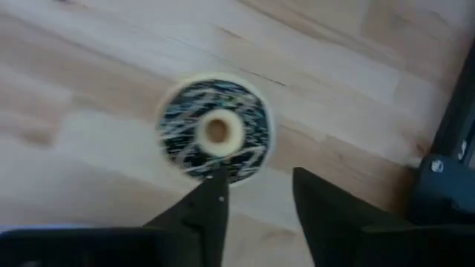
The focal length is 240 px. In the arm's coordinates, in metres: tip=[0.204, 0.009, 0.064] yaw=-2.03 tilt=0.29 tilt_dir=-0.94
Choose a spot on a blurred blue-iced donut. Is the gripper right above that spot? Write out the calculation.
Blurred blue-iced donut: pixel (215, 137)
Going straight down, the gripper lands at: (242, 153)
Error right in the image ≈ -0.018 m
Error up in the image ≈ 0.011 m
Image right, in the arm's axes = (cos(yaw), sin(yaw)) = (cos(-2.03), sin(-2.03)) = (-0.443, -0.896)
Image up, in the arm's axes = (-sin(yaw), cos(yaw)) = (0.896, -0.443)
Move = error right * image right + error up * image up = -0.018 * (-0.443, -0.896) + 0.011 * (0.896, -0.443) = (0.018, 0.011) m
Target = tip + move = (0.204, 0.009) + (0.018, 0.011) = (0.222, 0.020) m
Distance to move = sqrt(0.018^2 + 0.011^2) = 0.021 m
Lined up (within 0.02 m)? 0.021 >= 0.02, so no
